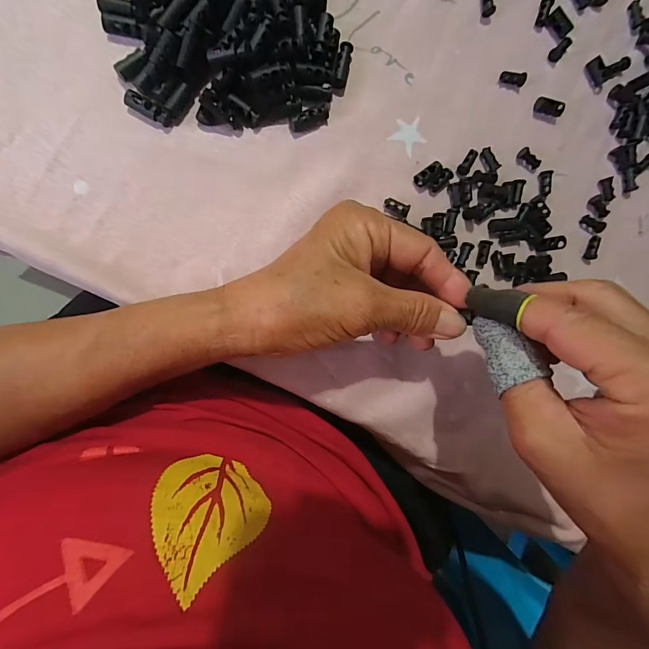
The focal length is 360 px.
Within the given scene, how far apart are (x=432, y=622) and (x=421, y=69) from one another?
324mm

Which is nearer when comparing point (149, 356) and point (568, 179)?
point (149, 356)

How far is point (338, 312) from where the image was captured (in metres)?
0.164

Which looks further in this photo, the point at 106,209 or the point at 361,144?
the point at 361,144

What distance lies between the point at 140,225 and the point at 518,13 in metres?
0.287

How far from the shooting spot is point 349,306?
0.165 m

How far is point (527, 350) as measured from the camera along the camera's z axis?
0.537 ft

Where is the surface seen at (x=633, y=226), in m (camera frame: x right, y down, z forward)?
(0.231, -0.074, 0.269)

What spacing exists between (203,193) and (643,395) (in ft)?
0.757

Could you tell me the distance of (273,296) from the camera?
163 millimetres

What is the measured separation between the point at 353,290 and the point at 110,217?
15.3 cm

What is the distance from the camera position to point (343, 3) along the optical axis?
22.6cm

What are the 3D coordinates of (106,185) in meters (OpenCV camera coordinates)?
(-0.127, -0.081, 0.208)

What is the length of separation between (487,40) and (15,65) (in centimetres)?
28.9

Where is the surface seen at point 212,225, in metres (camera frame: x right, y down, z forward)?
(-0.069, -0.061, 0.220)

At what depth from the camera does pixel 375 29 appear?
230mm

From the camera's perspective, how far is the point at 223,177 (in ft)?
0.718

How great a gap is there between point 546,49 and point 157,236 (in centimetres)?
29.0

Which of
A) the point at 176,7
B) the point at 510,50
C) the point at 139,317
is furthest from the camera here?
the point at 510,50

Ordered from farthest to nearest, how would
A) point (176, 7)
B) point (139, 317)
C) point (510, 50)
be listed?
point (510, 50) → point (176, 7) → point (139, 317)

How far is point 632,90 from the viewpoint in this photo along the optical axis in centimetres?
25.8

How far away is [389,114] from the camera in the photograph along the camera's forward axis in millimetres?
234

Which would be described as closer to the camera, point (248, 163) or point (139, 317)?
point (139, 317)
